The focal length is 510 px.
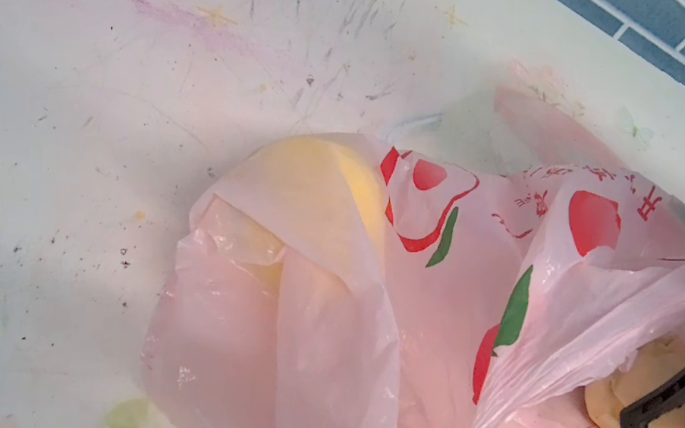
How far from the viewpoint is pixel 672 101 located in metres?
0.534

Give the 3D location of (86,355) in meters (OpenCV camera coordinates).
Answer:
(-0.111, 0.059, 0.229)

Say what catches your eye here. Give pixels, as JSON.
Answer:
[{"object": "plastic bag", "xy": [337, 397]}, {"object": "cream fruit", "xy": [628, 388]}]

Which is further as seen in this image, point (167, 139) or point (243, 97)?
point (243, 97)

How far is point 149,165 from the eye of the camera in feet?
0.964

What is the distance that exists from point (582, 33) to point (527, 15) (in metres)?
0.069

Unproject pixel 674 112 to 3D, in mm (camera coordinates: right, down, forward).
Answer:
(344, -95, 526)

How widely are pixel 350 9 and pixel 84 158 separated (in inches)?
8.84

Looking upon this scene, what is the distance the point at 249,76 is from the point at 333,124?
2.25 inches

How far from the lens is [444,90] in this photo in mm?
412

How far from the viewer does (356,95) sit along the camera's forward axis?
37.6 cm

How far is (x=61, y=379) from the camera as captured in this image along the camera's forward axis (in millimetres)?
221

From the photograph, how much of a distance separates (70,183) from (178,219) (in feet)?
0.164

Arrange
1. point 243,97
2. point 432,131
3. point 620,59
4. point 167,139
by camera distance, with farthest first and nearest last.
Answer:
point 620,59
point 432,131
point 243,97
point 167,139

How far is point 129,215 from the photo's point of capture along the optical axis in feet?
0.897

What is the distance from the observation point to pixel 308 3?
0.410m

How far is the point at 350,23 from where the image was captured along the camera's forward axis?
414 millimetres

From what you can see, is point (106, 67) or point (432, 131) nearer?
point (106, 67)
